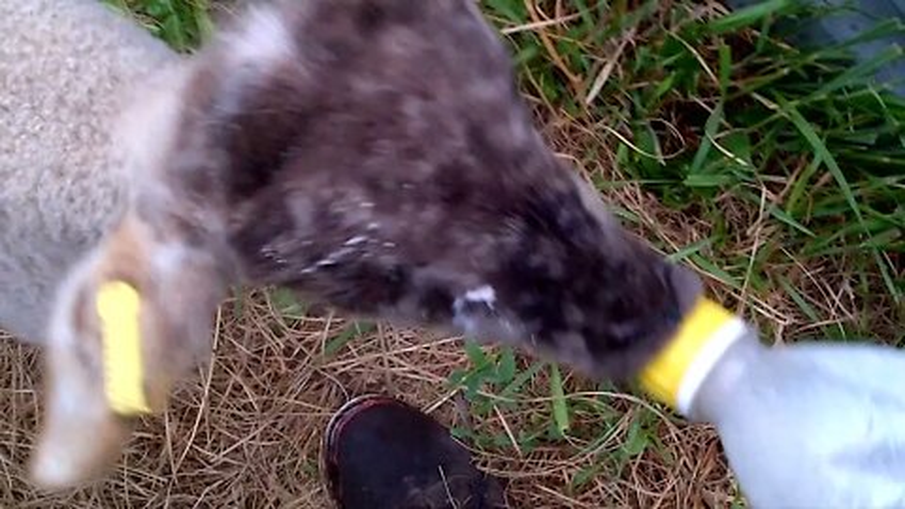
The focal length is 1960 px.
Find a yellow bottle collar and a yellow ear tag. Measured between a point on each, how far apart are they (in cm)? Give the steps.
Yellow bottle collar: pixel (691, 355), depth ≈ 58.2 cm
Yellow ear tag: pixel (121, 347), depth ≈ 57.2 cm
Offset in the image plane ≈ 16.7 cm
Depth offset = 58.2 − 57.2 = 1.0 cm
Total distance = √(offset in the image plane² + depth offset²) = √(16.7² + 1.0²) = 16.7 cm
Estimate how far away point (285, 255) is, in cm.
58.9
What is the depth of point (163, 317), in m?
0.58
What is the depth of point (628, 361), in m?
0.58
